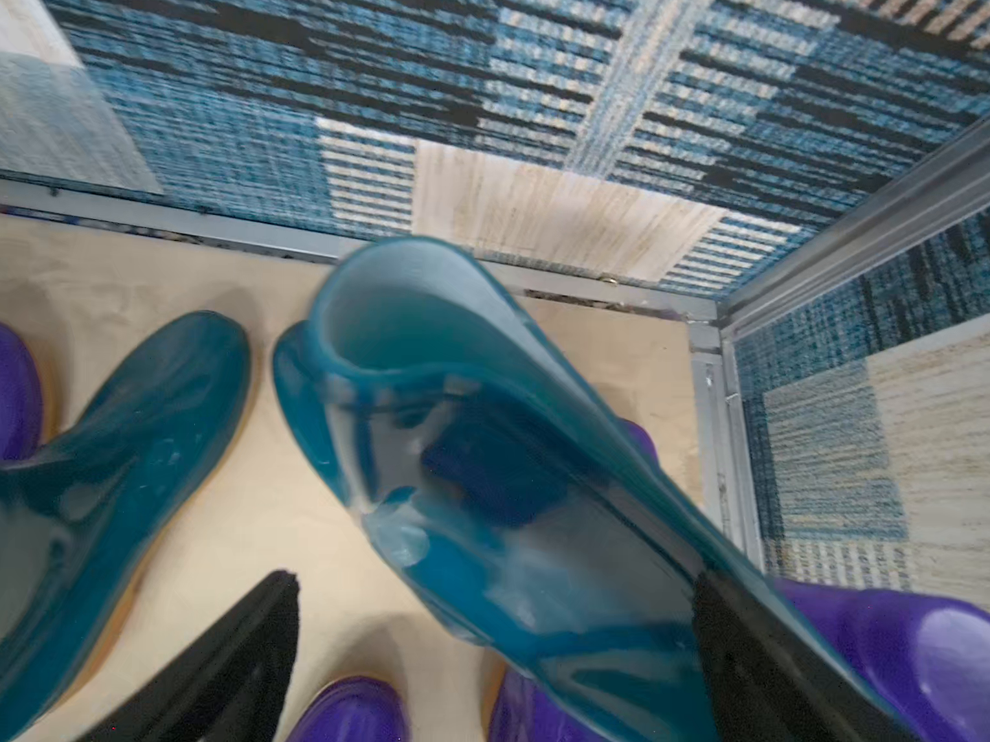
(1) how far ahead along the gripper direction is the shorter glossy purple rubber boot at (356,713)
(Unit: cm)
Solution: about 7.6 cm
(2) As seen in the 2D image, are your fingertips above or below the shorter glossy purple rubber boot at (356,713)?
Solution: above
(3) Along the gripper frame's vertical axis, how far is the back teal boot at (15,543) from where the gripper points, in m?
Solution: down 0.073 m
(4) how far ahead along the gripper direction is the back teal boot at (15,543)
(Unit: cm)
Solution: about 7.6 cm
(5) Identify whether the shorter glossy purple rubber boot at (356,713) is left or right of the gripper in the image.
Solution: left
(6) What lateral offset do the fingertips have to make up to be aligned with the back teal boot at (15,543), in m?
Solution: left 0.220 m
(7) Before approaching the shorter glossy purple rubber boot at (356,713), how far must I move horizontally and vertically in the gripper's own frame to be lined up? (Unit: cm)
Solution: left 8.4 cm and down 20.1 cm
